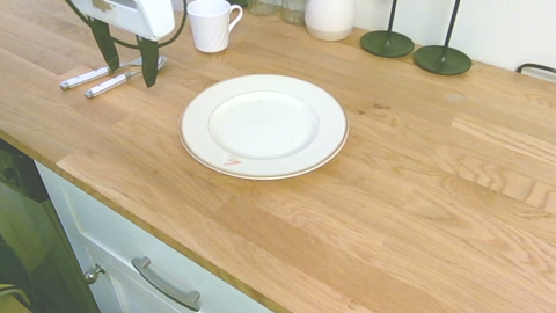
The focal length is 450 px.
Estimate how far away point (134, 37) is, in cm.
64.7
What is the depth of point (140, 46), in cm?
65.0
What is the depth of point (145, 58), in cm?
66.0
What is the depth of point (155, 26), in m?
0.60
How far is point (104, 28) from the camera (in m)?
0.70
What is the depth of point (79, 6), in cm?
68.2
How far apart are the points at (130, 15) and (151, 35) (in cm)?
4.1
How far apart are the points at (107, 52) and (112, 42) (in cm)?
1.9
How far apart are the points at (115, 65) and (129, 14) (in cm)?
15.2
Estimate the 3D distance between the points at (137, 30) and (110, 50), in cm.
12.5
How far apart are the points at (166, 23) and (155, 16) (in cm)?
2.0
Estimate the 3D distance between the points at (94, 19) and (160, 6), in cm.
15.5
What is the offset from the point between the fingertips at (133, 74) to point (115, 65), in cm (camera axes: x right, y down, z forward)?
-3.4, -1.7, 1.5
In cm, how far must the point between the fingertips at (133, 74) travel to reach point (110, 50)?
5.3
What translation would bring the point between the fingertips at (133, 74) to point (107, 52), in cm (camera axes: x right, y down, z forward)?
-4.0, -3.4, -0.7
